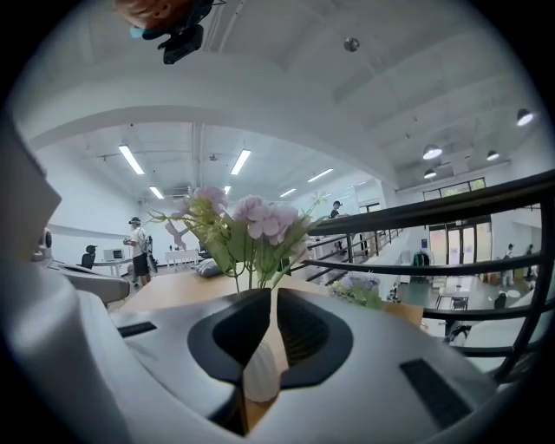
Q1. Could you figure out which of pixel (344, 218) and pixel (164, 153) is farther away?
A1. Pixel (164, 153)

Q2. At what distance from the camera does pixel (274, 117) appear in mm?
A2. 1166 mm

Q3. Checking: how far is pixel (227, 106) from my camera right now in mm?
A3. 905 mm

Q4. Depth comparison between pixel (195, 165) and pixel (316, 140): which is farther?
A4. Pixel (195, 165)

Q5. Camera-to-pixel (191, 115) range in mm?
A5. 826 mm

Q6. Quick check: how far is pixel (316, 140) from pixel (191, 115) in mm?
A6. 1437 mm

